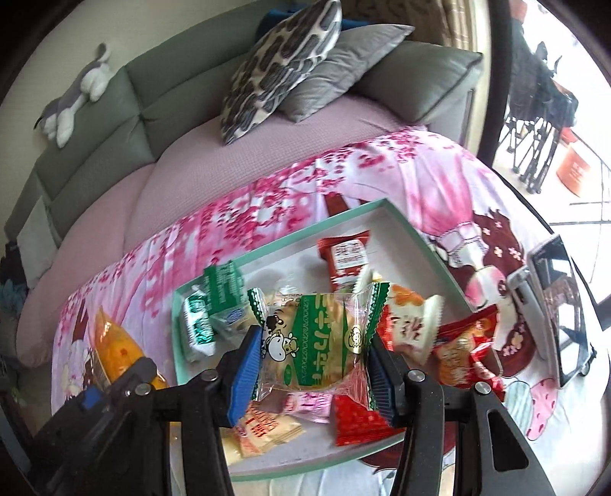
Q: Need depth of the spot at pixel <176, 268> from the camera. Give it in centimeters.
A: About 32.4 cm.
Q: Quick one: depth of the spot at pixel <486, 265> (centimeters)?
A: Depth: 21.4 cm.
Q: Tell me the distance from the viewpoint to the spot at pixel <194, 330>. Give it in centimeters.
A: It's about 20.4 cm away.
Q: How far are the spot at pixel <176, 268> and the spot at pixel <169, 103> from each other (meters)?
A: It's about 0.772 m.
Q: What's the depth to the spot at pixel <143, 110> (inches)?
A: Approximately 24.2 in.
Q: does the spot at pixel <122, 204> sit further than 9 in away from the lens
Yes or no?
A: yes
